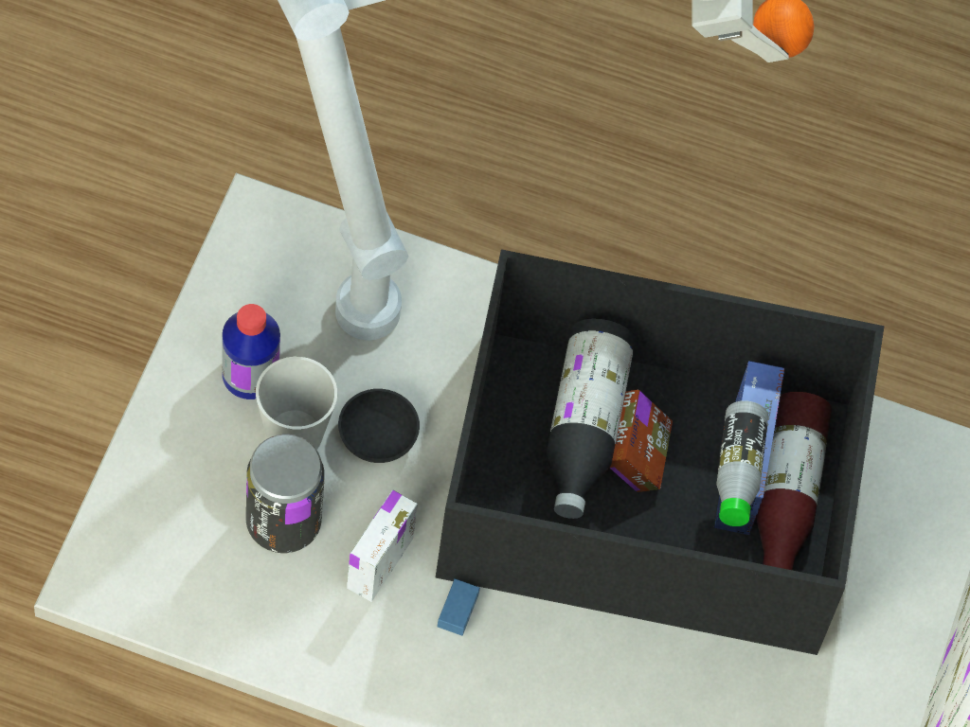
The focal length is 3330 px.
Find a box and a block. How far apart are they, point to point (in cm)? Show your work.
Box: pixel (641, 443), depth ≈ 344.9 cm
Block: pixel (458, 607), depth ≈ 338.9 cm
Offset in the image plane ≈ 25.1 cm
Depth offset = 344.9 - 338.9 = 6.0 cm
Straight-line distance = √(offset in the image plane² + depth offset²) = √(25.1² + 6.0²) = 25.8 cm
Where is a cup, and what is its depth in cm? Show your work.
Location: (296, 398)
Edges: (256, 390), (333, 408)
Apparent size = √((333 - 256)² + (408 - 390)²) = 79 px
Physical size ≈ 8.4 cm
Depth = focal length · physical size / apparent size = 3330 · 8.4 / 79 = 354.1 cm
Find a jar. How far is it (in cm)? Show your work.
Location: (284, 493)
Edges: (246, 493), (323, 493)
Apparent size = 323 - 246 = 77 px
Physical size ≈ 7.7 cm
Depth = focal length · physical size / apparent size = 3330 · 7.7 / 77 = 333.0 cm
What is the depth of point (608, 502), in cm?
347.5
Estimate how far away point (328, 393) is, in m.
3.434
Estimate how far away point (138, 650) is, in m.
3.384
